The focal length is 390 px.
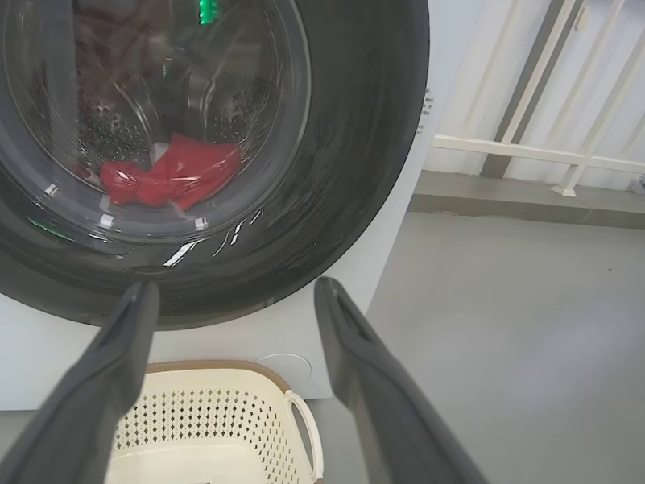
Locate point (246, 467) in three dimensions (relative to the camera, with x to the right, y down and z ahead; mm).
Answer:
(-106, 321, 539)

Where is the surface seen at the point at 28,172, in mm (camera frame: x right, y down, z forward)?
(-310, -75, 368)

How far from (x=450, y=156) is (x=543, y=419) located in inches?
39.75

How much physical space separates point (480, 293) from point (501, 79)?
29.36 inches

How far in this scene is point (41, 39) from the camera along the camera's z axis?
0.331 meters

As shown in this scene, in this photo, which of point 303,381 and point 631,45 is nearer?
point 303,381

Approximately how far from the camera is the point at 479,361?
3.030ft

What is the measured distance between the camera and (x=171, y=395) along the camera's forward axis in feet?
1.723

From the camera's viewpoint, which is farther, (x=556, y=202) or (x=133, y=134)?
(x=556, y=202)

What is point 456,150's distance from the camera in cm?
158.3

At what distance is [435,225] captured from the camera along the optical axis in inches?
57.02

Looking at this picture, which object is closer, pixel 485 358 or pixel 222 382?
pixel 222 382

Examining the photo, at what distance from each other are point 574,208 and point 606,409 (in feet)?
2.952

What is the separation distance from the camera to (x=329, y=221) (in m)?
0.447

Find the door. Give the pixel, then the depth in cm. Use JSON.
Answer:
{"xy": [369, 101], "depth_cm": 40.4}

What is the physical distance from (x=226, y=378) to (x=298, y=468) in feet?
0.489

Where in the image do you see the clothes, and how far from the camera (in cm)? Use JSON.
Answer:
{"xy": [175, 175], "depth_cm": 45.6}

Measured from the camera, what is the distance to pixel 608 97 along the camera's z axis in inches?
59.94

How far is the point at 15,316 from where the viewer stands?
0.397 metres
